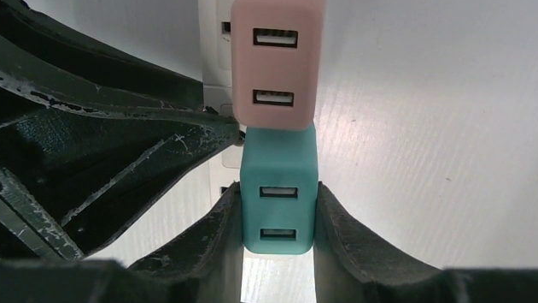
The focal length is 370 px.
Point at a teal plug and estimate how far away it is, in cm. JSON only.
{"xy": [279, 163], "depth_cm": 11.8}
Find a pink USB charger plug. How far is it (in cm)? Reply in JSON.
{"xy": [277, 12], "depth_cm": 9.9}
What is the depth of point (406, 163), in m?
0.206
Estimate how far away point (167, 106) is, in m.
0.135
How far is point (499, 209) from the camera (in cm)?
21.6
